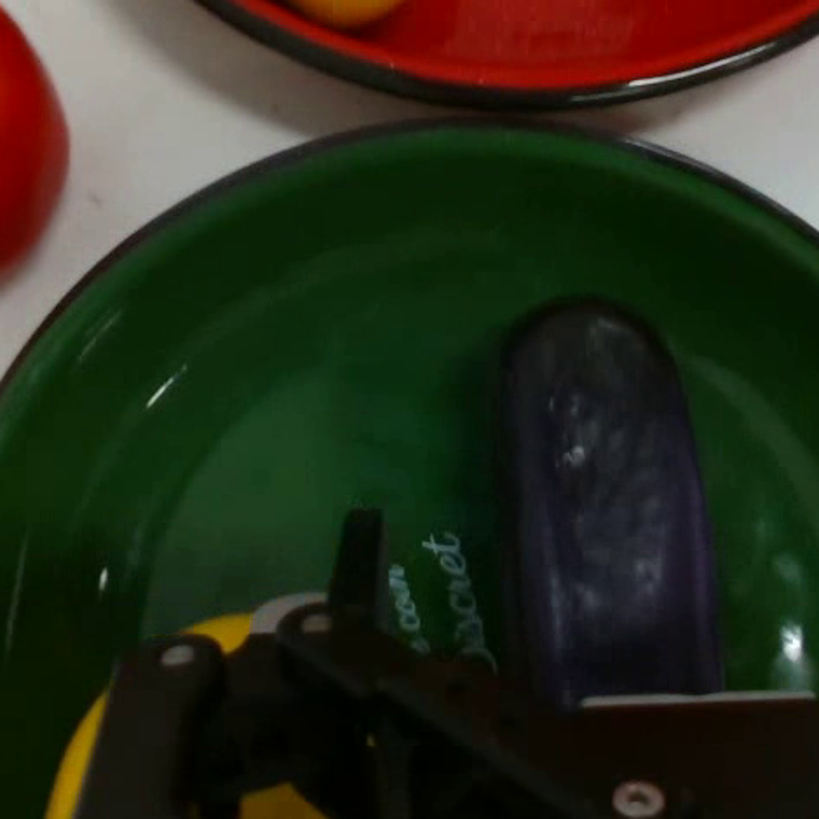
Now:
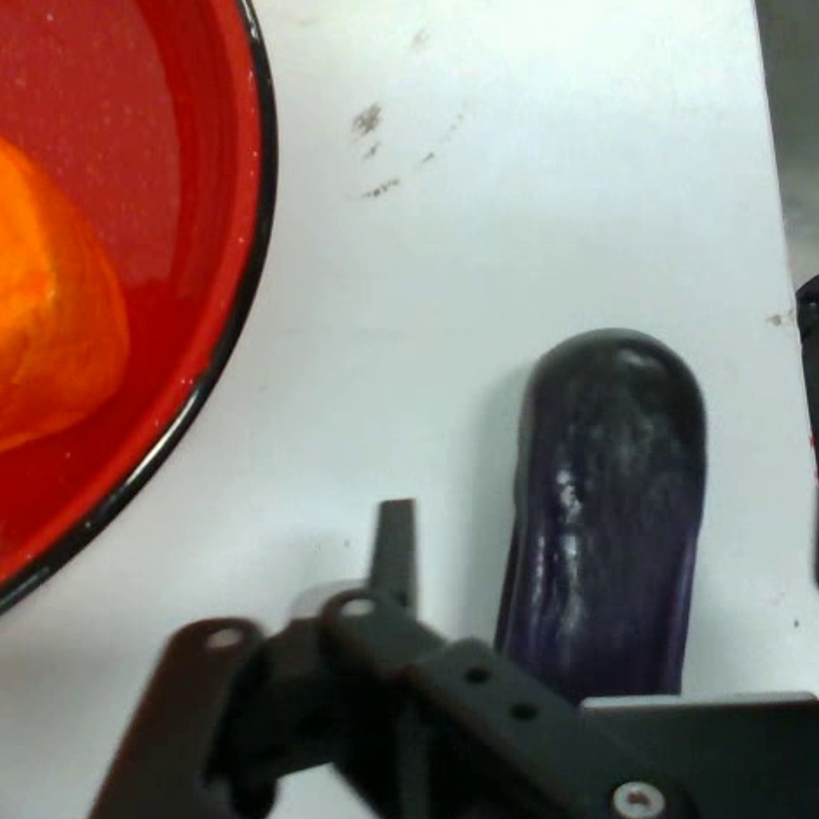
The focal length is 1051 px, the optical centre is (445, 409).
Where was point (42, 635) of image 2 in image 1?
[796, 100]
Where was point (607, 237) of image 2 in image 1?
out of view
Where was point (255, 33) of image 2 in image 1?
out of view
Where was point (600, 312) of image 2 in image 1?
out of view
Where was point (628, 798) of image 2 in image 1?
on the gripper
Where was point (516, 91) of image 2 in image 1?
out of view
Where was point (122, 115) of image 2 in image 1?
out of view
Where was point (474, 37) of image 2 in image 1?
out of view
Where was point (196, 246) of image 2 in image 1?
out of view
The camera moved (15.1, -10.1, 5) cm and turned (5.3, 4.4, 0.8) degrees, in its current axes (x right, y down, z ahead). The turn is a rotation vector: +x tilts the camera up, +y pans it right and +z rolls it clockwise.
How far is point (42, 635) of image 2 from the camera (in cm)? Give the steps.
In image 1: (796, 100)
Lens distortion: small
Corrected for the turn = (796, 100) rotated by (-5.3, -4.4, -0.8) degrees = (698, 205)
Parallax in x = 698 - 42 = 656 px
Pixels from centre = 698 - 445 = 253 px
Depth = (focal length · move right - pixels from centre · move ahead) / parallax = (1051 · 15.1 - 253 · 5) / 656 = (15870.1 - 1265) / 656 = 14605.1 / 656 = 22.3 cm
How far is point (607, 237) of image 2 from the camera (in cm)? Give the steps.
In image 1: out of view, so can't triangulate
Depth ≈ 26.5 cm
